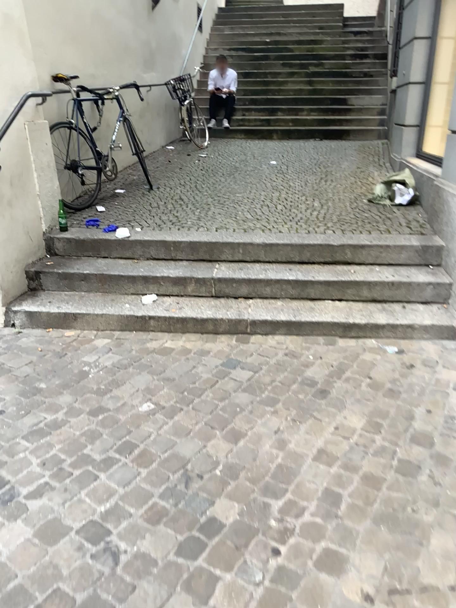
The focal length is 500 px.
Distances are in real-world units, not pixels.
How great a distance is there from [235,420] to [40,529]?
867mm

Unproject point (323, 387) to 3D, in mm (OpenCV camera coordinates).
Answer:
(465, 435, 2430)

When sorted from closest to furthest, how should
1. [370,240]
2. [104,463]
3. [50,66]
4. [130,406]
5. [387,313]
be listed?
[104,463] → [130,406] → [387,313] → [370,240] → [50,66]

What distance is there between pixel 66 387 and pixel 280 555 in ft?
4.46

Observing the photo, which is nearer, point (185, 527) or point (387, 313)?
point (185, 527)

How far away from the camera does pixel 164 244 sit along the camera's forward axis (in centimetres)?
340

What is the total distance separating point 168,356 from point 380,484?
131 cm

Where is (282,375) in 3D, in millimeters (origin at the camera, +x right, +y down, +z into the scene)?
(282, 395, 2541)

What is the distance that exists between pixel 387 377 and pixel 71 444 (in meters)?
1.52

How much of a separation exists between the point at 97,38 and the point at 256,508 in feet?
13.9

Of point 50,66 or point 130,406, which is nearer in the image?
point 130,406

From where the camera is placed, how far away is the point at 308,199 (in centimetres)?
453

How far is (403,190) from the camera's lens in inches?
168

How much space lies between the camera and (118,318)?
3062mm

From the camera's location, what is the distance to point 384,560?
151 cm

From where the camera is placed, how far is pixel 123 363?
2658mm

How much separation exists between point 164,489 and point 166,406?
0.52 m

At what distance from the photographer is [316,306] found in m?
3.01

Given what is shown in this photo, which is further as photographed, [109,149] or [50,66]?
[109,149]

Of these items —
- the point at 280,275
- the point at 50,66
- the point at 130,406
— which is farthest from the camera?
the point at 50,66

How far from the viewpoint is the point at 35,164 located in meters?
3.31

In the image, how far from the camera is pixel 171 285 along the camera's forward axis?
3.22 m

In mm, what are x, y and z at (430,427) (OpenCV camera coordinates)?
(864, 554, 2135)
